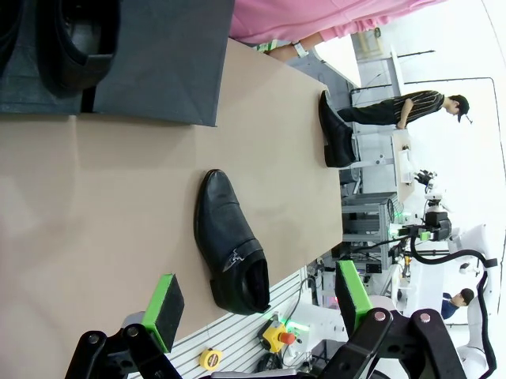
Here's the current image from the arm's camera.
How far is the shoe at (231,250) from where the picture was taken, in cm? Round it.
48 cm

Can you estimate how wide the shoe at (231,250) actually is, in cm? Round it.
10 cm

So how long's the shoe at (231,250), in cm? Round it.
26 cm

